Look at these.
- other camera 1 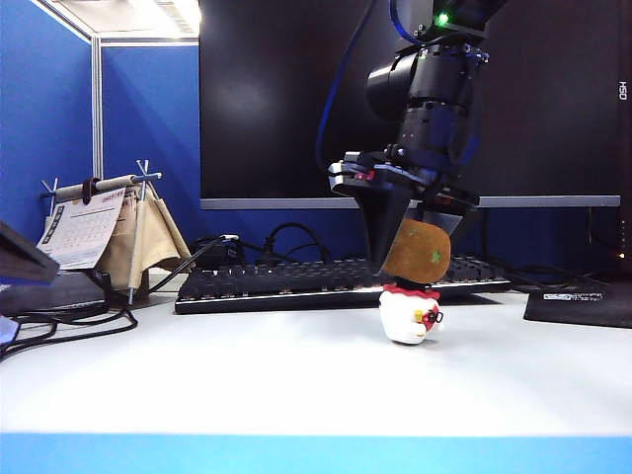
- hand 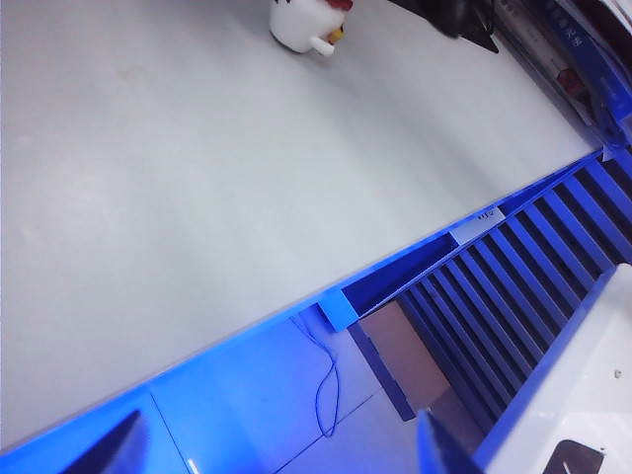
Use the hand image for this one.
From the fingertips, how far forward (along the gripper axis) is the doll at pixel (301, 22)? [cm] 26.2 centimetres.
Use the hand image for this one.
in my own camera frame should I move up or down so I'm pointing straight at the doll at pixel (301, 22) Up.
